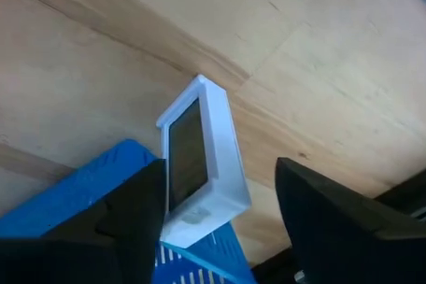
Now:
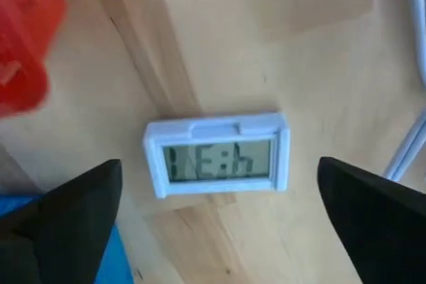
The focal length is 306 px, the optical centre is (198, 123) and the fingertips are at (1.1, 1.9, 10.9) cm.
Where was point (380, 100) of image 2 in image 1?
out of view
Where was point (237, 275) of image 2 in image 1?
[316, 155]
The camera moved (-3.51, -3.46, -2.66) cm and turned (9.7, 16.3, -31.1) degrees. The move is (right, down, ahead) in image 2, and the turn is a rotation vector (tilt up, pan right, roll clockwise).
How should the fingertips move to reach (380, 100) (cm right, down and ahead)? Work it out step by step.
Same point in image 1: out of view, so can't triangulate
Depth ≈ 14.2 cm
Right of the camera ≈ 8.6 cm
Down from the camera ≈ -1.1 cm
From the fingertips = (right, down, depth) − fingertips = (8.6, -1.1, 14.2) − (1.1, 1.9, 10.9) = (7.5, -3.0, 3.3) cm
Would closing now pinch that exact spot? no
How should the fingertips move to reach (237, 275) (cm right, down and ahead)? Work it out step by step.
Same point in image 1: (316, 155)
Lens distortion: small
Without the rotation = (316, 155) rotated by (-9.7, -16.3, 31.1) degrees = (184, 237)
Disparity in x = 184 − 237 = -53 px
Pixels from centre = 184 − 198 = -14 px
Depth = (focal length × move right − pixels from centre × move ahead) / disparity = (306 × (-3.51) − (-14) × (-2.66)) / (-53) = (-1074.06 − 37.24) / (-53) = -1111.3 / (-53) = 21.0 cm
Right of the camera = (x − centre x) × depth / focal length = (237 − 198) × 21.0 / 306 = 2.7 cm
Down from the camera = (y − centre y) × depth / focal length = (275 − 123) × 21.0 / 306 = 10.4 cm
From the fingertips = (right, down, depth) − fingertips = (2.7, 10.4, 21.0) − (1.1, 1.9, 10.9) = (1.6, 8.5, 10.1) cm
Would closing now pinch that exact spot? no
